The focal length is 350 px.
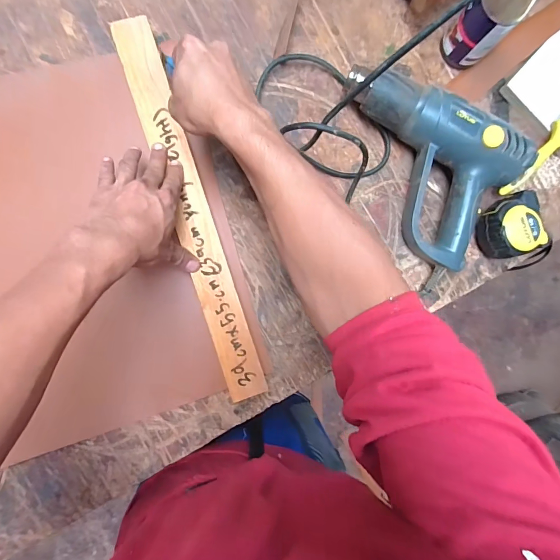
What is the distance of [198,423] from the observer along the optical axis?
462 millimetres

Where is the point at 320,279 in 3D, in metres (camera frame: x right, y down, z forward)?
(0.033, 0.000, 0.288)

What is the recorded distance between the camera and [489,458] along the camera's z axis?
0.626 feet

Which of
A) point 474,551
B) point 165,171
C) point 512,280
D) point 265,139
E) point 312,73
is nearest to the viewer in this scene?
point 474,551

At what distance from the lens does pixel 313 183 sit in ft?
0.934

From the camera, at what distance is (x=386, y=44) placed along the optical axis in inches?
19.69

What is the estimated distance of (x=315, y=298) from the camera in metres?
0.296

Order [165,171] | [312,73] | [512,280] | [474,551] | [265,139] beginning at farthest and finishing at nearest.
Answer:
[512,280] > [312,73] > [165,171] > [265,139] > [474,551]

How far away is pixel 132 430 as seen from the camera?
45.6 cm

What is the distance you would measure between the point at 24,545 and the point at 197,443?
0.796ft

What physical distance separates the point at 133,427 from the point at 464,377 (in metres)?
0.407

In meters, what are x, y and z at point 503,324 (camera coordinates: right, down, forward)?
(0.936, 0.184, 1.468)

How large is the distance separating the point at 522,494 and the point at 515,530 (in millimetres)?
19

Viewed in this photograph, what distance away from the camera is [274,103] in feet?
1.584

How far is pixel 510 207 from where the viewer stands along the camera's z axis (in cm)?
46.3

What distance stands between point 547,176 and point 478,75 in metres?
0.185

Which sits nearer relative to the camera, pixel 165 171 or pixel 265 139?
pixel 265 139

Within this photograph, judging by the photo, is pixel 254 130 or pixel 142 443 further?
pixel 142 443

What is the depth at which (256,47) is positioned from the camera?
0.481 meters

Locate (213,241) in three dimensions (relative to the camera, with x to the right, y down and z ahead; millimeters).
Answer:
(-83, -48, 439)

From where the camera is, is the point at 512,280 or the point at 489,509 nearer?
the point at 489,509

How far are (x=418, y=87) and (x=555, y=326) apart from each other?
156.6cm

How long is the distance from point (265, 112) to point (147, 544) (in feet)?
1.309
